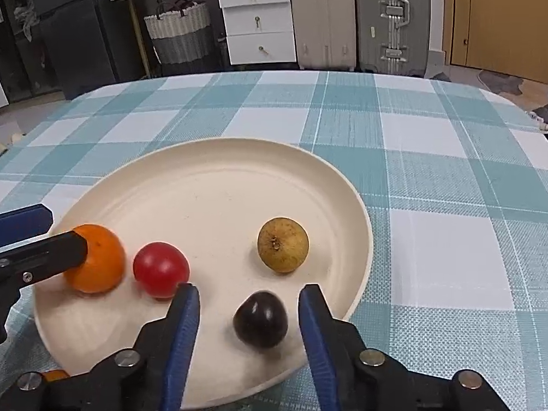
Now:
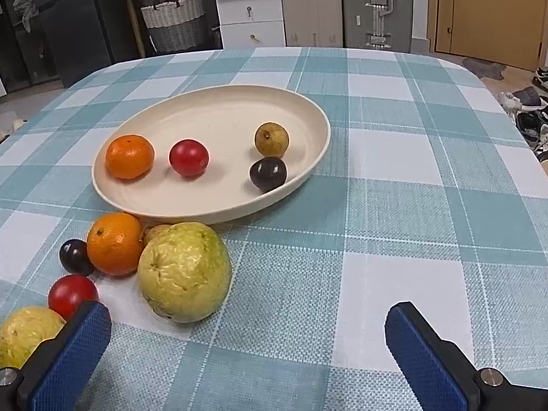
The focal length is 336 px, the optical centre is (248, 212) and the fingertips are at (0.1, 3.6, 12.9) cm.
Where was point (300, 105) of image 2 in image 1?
[320, 172]
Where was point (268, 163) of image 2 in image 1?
[263, 304]
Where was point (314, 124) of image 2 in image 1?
[341, 204]
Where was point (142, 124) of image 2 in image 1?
[109, 194]
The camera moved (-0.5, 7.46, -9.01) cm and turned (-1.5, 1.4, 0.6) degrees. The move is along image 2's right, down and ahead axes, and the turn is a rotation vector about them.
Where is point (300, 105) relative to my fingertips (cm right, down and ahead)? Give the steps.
Match in image 1: (320, 172)
Lens distortion: too large to triangulate
Depth by eye ≈ 31.3 cm
Right of the camera ≈ 5.1 cm
Down from the camera ≈ -10.5 cm
Offset = (right, down, depth) - fingertips = (5.1, -10.5, 31.3) - (0.1, 3.6, 12.9) = (5.0, -14.1, 18.4) cm
Between the fingers? no
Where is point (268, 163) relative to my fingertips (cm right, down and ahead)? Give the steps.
Match in image 1: (263, 304)
Lens distortion: small
With the camera's turn undone = (263, 304) rotated by (1.5, -1.4, -0.6) degrees = (256, 294)
Shift in y = 294 - 163 = 131 px
Pixels from centre = 294 - 212 = 82 px
Depth = (focal length * move down - pixels from centre * move ahead) / shift = (336 * 7.46 - 82 * (-9.01)) / 131 = (2506.56 - (-738.82)) / 131 = 3245.38 / 131 = 24.8 cm
Right of the camera = (x - centre x) * depth / focal length = (268 - 248) * 24.8 / 336 = 1.5 cm
Down from the camera = (y - centre y) * depth / focal length = (163 - 212) * 24.8 / 336 = -3.6 cm
Offset = (right, down, depth) - fingertips = (1.5, -3.6, 24.8) - (0.1, 3.6, 12.9) = (1.4, -7.2, 11.9) cm
Between the fingers? no
